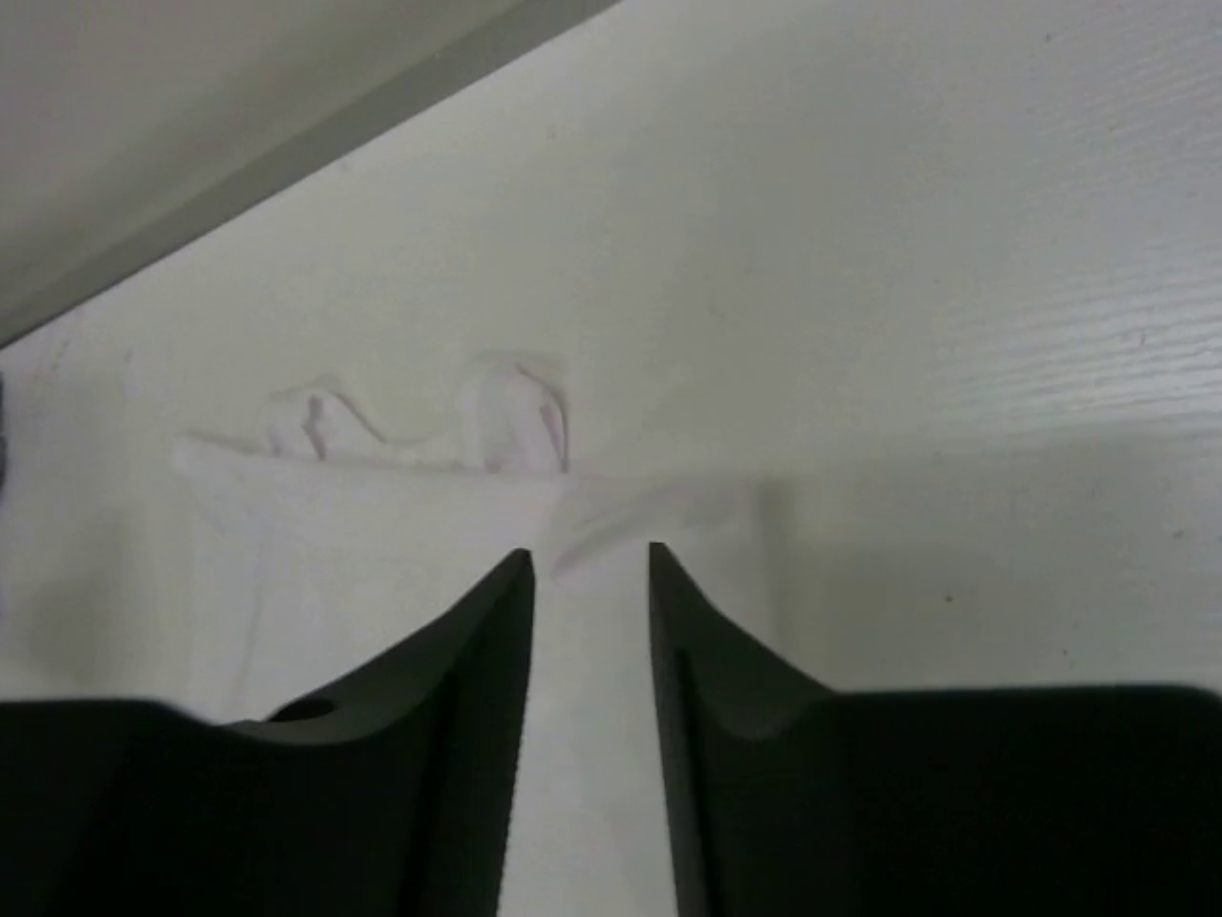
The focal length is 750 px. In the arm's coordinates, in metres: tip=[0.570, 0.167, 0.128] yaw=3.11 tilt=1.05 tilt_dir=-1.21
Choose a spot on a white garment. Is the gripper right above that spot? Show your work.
White garment: pixel (337, 543)
Where the gripper would land: (769, 542)
Offset right in the image ≈ -0.203 m
Offset up in the image ≈ -0.003 m
Image right, in the arm's axes = (cos(yaw), sin(yaw)) = (cos(3.11), sin(3.11)) = (-1.000, 0.032)
Image up, in the arm's axes = (-sin(yaw), cos(yaw)) = (-0.032, -1.000)
Move = offset right * image right + offset up * image up = -0.203 * (-1.000, 0.032) + (-0.003) * (-0.032, -1.000) = (0.203, -0.003) m
Goal = tip + move = (0.570, 0.167) + (0.203, -0.003) = (0.773, 0.164) m
Distance to move = sqrt(0.203^2 + (-0.003)^2) = 0.203 m
Lined up (within 0.02 m)? 0.203 >= 0.02, so no
